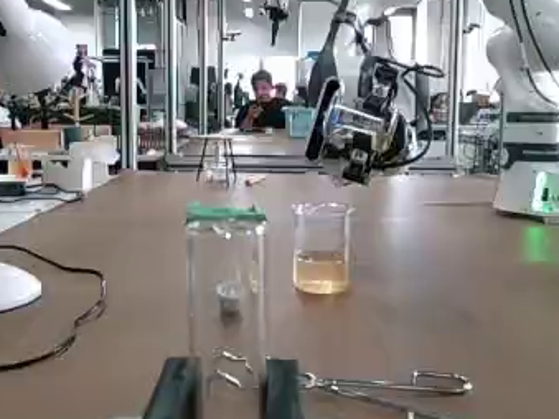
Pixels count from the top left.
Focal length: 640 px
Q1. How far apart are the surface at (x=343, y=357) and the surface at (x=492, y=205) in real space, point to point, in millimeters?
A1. 951 mm.

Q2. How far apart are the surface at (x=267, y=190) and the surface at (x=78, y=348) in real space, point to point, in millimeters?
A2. 1067 mm.

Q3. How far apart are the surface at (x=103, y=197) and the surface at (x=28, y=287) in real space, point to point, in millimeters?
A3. 786 mm.

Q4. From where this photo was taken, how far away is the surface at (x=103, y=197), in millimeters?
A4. 1505 mm.

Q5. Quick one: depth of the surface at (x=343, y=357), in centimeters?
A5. 57.8 cm.

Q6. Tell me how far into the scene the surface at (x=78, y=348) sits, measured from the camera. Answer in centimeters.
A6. 58.5 cm.

